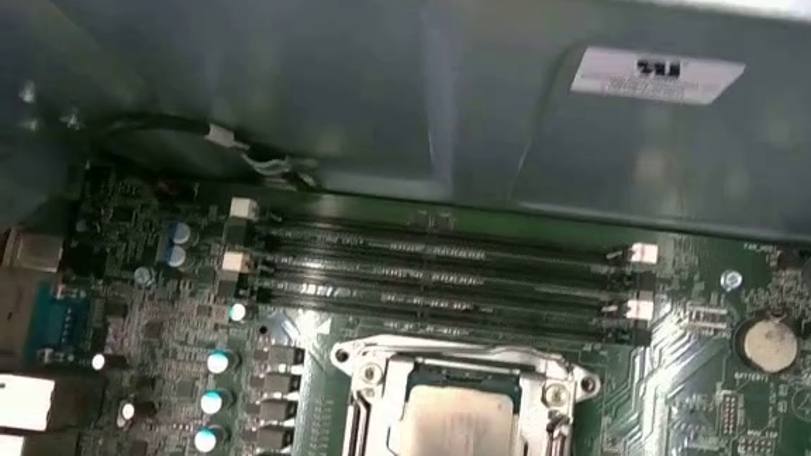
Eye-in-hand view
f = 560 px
I'm about to grab the coin battery. How wide is it? No need to be exact.
=> 2 cm
Please estimate how far the coin battery at pixel (769, 344) lies from the cpu cover at pixel (465, 358). No need to be exact.
=> 11 cm
Where along the depth axis is the coin battery, counting from the camera? No need to be exact.
=> 21 cm
